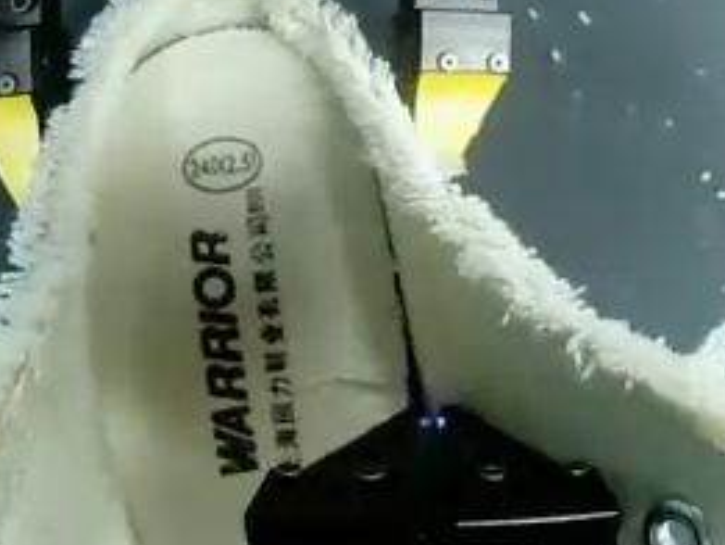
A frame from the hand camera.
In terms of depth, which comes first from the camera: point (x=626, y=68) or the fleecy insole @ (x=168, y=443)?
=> the fleecy insole @ (x=168, y=443)
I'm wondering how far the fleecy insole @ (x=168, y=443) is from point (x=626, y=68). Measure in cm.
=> about 17.3 cm
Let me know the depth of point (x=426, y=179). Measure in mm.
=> about 103 mm
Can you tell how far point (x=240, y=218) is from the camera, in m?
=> about 0.119 m
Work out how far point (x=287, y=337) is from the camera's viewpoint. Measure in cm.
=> about 11.8 cm
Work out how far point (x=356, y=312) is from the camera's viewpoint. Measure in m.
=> about 0.119 m
